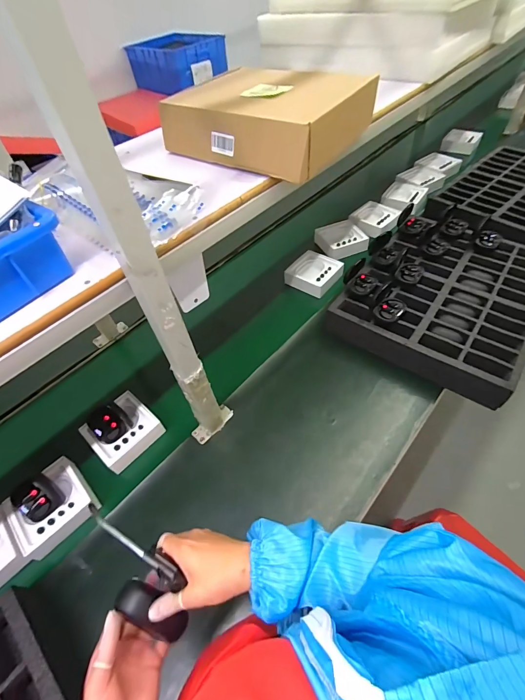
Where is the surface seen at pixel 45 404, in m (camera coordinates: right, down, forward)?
(-0.604, 0.153, 0.923)

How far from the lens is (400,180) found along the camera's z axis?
4.413 feet

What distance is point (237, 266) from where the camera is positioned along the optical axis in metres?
1.216

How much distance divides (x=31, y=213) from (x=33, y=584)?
67.6 centimetres

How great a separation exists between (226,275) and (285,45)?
0.682 metres

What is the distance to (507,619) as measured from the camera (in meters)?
0.193

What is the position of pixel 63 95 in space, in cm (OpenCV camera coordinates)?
(-16.4, -21.0, 27.4)

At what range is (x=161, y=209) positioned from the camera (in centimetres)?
48.7

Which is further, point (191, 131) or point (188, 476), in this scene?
point (188, 476)

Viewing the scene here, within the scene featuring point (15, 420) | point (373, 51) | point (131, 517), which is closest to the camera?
point (131, 517)

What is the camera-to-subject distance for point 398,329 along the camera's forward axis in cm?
79.4

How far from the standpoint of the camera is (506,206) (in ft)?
3.548

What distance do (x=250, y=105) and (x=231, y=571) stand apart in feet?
2.273

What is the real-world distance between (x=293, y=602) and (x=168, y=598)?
140mm

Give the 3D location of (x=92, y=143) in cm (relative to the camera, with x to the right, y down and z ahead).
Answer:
(-15.6, -19.0, 30.5)

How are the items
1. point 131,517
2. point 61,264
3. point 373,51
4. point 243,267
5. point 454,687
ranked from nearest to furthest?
point 454,687
point 61,264
point 131,517
point 373,51
point 243,267

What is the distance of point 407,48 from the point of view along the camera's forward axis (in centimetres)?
77.0

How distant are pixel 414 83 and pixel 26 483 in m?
1.258

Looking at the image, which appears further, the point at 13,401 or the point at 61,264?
the point at 13,401

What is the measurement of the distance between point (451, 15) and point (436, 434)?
130.5cm

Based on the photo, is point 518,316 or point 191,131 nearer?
point 191,131

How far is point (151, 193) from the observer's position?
0.541 metres

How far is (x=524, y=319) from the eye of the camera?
796mm
